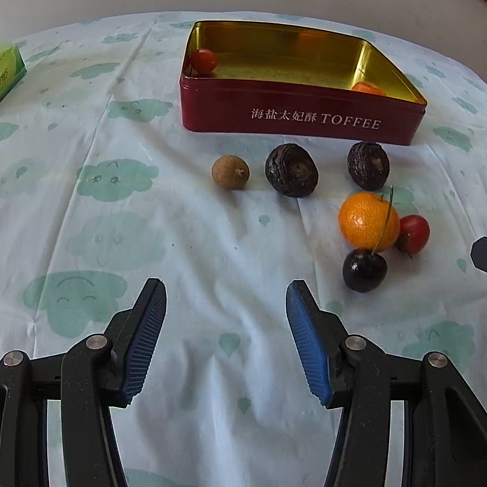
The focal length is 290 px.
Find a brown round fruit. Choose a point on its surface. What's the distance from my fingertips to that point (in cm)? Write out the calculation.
Where the fingertips would meet: pixel (225, 285), depth ≈ 13.1 cm
Brown round fruit: pixel (229, 172), depth ≈ 19.2 cm
Forward = object depth - fingertip depth = 19.2 - 13.1 = 6.1 cm
Right of the fingertips ≈ 0.3 cm
Down from the fingertips ≈ -5.9 cm
Straight-line distance = √(forward² + right² + down²) = √(6.1² + 0.3² + (-5.9)²) = 8.5 cm
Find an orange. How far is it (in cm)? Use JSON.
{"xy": [361, 217], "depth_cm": 16.0}
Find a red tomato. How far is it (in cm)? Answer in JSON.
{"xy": [414, 228], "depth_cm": 16.5}
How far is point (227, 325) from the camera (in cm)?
14.9
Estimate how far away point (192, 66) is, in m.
0.299
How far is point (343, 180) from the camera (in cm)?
22.0
